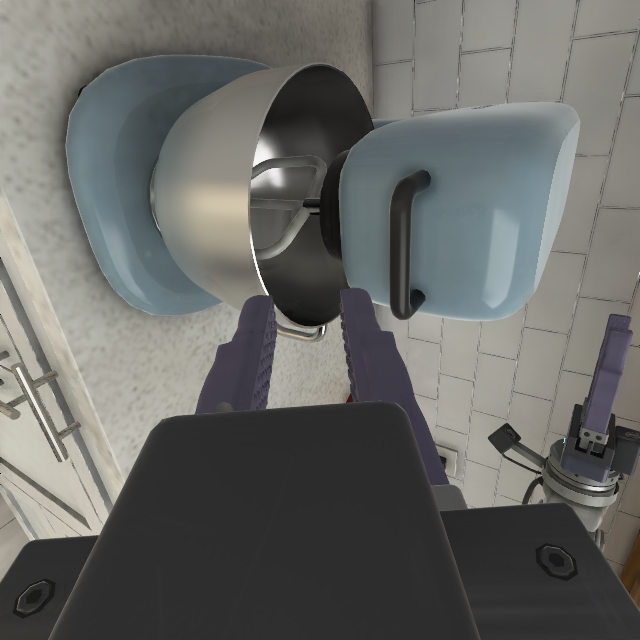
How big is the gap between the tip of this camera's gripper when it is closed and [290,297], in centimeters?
25.0

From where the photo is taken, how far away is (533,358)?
2.668 ft

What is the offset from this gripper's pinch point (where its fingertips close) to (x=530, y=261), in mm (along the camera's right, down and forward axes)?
(121, -29, 62)

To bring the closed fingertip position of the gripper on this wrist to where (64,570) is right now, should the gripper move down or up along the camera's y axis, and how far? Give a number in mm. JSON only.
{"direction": "down", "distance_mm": 38}

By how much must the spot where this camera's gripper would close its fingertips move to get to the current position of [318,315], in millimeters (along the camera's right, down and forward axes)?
(3, 0, 213)

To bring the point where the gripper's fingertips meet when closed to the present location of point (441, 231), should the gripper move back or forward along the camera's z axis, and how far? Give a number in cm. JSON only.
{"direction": "forward", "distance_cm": 5.8}

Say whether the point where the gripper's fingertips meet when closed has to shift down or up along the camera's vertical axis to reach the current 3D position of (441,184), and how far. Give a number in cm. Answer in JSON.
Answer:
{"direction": "up", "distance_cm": 6.7}

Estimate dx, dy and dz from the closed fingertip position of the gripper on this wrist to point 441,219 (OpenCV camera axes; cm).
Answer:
(7.0, -5.0, 5.5)

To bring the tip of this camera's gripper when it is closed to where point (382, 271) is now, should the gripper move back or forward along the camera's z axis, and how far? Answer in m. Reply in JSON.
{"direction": "forward", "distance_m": 0.088}

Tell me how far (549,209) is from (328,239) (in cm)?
14.0

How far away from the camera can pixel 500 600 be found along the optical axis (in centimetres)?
4.9

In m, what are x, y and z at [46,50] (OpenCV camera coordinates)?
(-0.205, -0.202, 0.312)

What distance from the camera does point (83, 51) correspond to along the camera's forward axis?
33.3 centimetres

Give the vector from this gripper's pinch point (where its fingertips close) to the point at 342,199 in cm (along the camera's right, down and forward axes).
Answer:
(1.9, -7.1, 8.8)

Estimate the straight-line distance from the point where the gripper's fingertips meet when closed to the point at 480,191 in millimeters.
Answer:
113

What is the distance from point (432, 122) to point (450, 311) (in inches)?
4.39

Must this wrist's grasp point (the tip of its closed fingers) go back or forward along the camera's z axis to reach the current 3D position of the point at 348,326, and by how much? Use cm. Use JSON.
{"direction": "back", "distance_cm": 3.3}

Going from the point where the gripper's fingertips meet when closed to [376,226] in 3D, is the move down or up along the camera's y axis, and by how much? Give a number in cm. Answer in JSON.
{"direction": "up", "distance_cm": 5.2}

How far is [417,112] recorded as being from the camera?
0.73 metres
